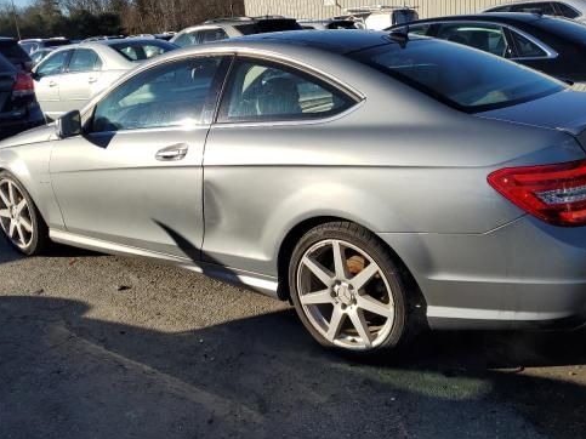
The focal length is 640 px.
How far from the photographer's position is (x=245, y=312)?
12.4 ft

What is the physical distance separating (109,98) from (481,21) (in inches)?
181

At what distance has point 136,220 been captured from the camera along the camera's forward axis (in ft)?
12.7

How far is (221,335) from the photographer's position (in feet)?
11.6

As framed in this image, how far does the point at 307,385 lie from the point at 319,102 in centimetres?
135

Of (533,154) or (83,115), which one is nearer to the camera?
(533,154)

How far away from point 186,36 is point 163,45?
74.7 inches

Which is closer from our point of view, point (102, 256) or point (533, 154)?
point (533, 154)

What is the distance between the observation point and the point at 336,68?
3.06m

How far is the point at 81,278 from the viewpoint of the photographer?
4508 mm

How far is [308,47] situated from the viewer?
326 cm

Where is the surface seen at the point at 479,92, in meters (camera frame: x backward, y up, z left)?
(-3.02, 0.61, -0.90)

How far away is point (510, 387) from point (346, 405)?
29.0 inches

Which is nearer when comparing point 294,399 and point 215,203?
point 294,399

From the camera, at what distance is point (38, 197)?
458 cm

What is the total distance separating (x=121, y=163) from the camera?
3836 millimetres

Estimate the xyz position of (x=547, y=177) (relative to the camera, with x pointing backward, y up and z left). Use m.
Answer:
(-2.39, 0.16, -0.97)

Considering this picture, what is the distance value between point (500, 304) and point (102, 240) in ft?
8.77

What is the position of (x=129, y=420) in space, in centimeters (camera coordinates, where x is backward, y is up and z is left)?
(-280, -87, 71)

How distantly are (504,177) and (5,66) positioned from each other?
6369 mm

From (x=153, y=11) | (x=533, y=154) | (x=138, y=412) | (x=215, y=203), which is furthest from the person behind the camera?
(x=153, y=11)

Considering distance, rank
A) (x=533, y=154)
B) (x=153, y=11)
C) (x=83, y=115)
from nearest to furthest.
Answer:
(x=533, y=154)
(x=83, y=115)
(x=153, y=11)

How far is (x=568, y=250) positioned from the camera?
2372 millimetres
